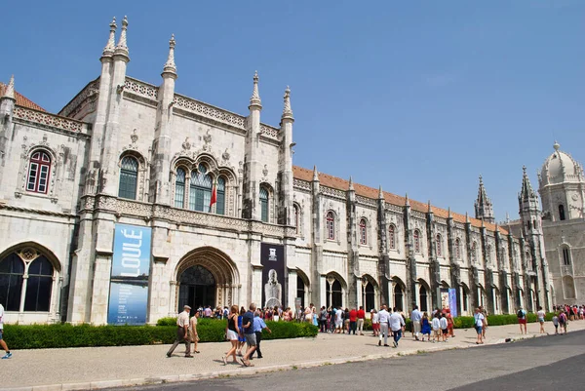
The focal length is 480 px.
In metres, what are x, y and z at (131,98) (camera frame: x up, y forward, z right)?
(4.88, 24.19, -8.15)

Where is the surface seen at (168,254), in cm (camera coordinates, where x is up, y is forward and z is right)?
(-288, 2319, -602)

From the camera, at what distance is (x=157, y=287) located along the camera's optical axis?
22188 millimetres

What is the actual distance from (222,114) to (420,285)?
2463 cm

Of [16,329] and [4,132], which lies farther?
[4,132]

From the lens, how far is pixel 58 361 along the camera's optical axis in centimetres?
1338

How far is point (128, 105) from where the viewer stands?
24.0 meters

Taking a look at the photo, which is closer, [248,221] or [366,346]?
[366,346]

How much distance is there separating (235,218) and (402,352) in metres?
12.0

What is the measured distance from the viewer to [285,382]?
424 inches

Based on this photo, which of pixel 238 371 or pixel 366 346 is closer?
pixel 238 371

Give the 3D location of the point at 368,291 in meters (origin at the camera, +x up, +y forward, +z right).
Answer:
(-7.43, 37.25, 5.88)

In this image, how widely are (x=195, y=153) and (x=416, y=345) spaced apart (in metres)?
14.9

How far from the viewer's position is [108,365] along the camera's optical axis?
42.0 ft

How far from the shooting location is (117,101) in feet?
75.9

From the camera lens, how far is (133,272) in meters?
21.6

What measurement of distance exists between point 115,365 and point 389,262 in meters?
28.3

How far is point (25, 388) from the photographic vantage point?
937cm

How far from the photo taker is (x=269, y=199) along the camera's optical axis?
29234 mm

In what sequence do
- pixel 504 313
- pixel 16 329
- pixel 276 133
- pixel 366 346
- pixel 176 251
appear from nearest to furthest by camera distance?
pixel 16 329, pixel 366 346, pixel 176 251, pixel 276 133, pixel 504 313

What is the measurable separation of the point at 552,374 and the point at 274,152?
68.9 ft

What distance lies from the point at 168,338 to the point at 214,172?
10524mm

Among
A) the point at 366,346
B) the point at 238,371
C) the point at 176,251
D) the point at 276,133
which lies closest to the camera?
the point at 238,371
